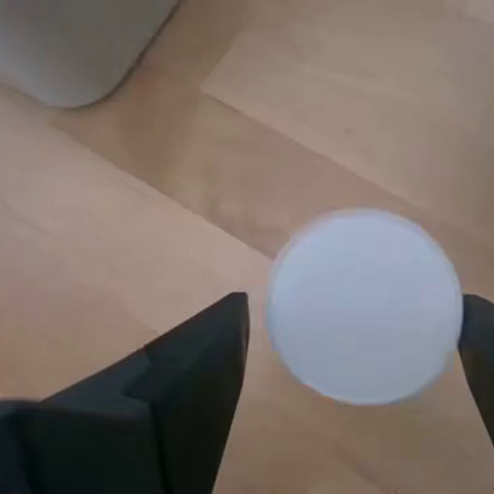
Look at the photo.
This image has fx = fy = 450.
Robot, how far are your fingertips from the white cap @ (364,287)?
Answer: 0.9 centimetres
